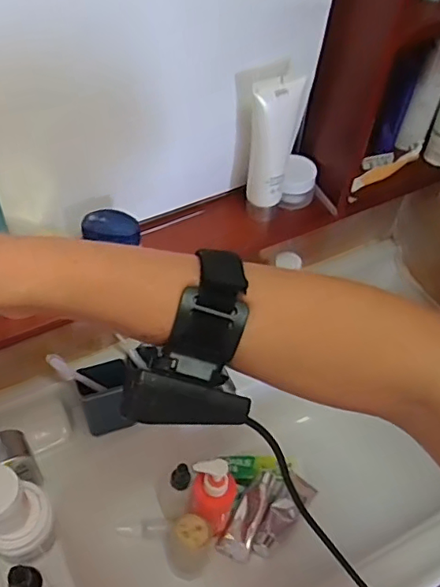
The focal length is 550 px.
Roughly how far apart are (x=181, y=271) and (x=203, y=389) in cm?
6.8

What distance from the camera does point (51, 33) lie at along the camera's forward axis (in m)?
0.48

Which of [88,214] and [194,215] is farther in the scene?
[194,215]

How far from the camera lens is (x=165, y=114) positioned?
571mm

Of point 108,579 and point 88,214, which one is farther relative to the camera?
point 108,579

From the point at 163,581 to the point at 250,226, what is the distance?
535mm

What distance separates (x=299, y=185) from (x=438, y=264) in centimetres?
38.0

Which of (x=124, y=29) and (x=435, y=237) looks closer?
(x=124, y=29)

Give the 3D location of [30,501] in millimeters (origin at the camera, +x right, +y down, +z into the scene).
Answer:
(-228, 249, 628)

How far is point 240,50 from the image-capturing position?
0.55 m

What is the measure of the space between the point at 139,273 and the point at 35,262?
0.168 ft

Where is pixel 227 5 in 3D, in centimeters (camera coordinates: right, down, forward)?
(0.5, -25.0, 52.3)

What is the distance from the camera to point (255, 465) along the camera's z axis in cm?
87.2

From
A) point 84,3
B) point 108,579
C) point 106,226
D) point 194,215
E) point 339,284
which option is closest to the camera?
point 339,284

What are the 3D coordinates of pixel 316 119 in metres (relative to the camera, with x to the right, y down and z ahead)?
(0.108, -0.193, 0.665)

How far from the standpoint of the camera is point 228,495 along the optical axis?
28.13 inches

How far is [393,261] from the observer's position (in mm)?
987

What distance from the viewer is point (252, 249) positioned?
673mm

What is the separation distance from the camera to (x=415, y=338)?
0.29 m

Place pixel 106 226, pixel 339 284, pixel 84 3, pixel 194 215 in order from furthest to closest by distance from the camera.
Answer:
1. pixel 194 215
2. pixel 106 226
3. pixel 84 3
4. pixel 339 284

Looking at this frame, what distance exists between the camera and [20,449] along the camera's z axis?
65.8cm

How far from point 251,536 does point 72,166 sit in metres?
0.58

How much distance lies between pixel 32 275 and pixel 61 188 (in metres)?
0.30
